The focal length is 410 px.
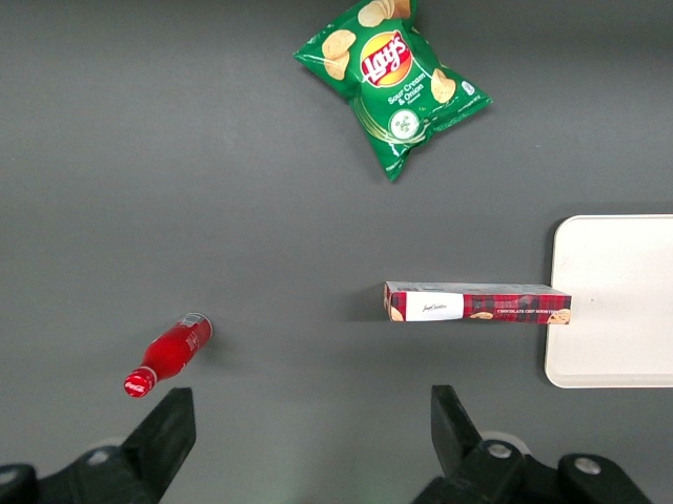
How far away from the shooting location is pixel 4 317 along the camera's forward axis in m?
0.615

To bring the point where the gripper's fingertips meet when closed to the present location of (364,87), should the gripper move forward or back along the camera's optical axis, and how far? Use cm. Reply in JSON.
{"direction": "forward", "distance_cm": 33.0}

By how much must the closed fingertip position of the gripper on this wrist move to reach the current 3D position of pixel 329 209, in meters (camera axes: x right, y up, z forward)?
(-0.002, 0.122, 0.426)

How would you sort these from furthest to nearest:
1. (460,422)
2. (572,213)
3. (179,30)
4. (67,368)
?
1. (67,368)
2. (572,213)
3. (179,30)
4. (460,422)

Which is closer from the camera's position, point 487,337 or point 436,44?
point 436,44

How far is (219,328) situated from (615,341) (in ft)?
1.980

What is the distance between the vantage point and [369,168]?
1.903ft

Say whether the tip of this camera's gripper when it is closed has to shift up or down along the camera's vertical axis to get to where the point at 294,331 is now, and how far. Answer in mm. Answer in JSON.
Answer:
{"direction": "down", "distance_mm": 60}

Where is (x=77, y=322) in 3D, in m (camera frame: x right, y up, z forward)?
(-0.400, -0.100, 0.617)

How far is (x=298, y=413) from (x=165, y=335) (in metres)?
0.241

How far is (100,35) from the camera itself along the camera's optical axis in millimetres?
553

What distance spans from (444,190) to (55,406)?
2.253 feet

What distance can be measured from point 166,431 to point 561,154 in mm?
616

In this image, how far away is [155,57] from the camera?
0.558 m

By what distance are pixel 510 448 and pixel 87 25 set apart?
0.695 m

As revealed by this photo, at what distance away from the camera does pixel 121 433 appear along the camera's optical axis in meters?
0.646

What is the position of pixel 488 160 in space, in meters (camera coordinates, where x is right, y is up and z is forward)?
(0.211, 0.139, 0.578)

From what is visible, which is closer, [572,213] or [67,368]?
[572,213]

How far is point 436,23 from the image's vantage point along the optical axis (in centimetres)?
55.0

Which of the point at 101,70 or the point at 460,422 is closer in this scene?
the point at 460,422

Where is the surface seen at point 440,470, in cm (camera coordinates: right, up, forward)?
(16.1, -34.4, 65.3)

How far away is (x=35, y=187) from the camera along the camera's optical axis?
58.5 centimetres

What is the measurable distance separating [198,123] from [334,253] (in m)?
0.267

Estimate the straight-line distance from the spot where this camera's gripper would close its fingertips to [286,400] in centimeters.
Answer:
50.8

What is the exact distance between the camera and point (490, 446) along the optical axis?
10.5cm

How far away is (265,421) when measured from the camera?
2.108 ft

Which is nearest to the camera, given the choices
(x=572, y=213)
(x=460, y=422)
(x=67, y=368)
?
(x=460, y=422)
